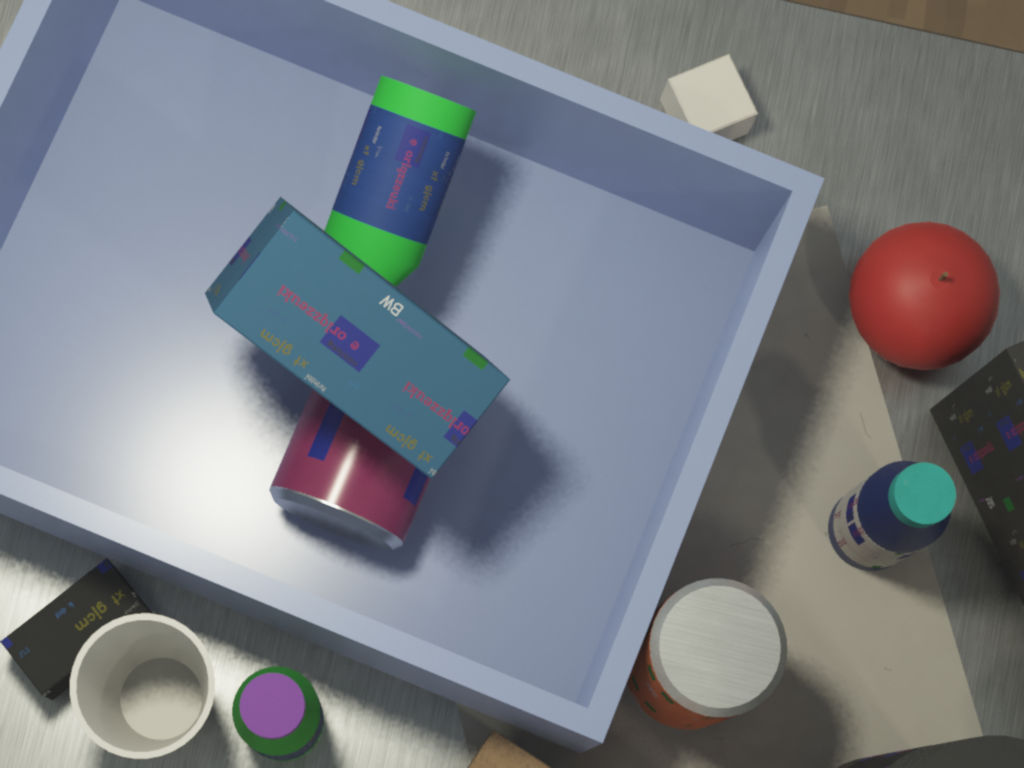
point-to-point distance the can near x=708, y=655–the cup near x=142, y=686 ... 30 centimetres
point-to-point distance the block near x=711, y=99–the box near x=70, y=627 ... 44 centimetres
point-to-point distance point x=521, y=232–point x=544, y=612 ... 21 centimetres
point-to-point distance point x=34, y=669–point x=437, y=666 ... 21 centimetres
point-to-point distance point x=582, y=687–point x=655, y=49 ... 36 centimetres
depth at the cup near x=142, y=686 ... 117 centimetres
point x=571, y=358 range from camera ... 122 centimetres
